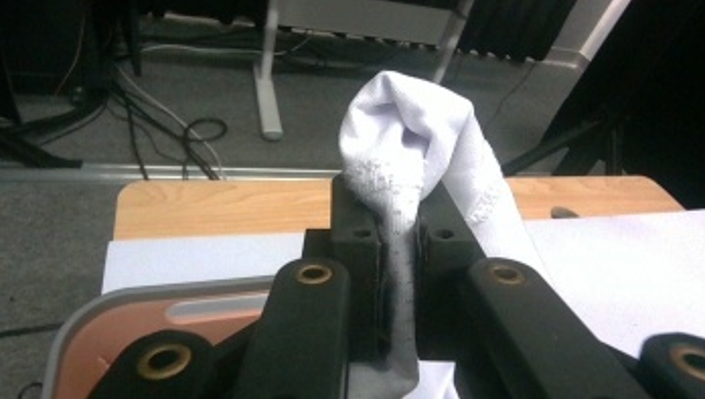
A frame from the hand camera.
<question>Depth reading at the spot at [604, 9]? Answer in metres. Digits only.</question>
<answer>2.59</answer>
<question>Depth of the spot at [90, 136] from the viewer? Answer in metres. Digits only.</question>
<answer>1.32</answer>
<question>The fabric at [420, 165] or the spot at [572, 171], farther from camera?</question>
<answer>spot at [572, 171]</answer>
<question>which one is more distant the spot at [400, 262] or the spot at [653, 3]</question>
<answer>spot at [653, 3]</answer>
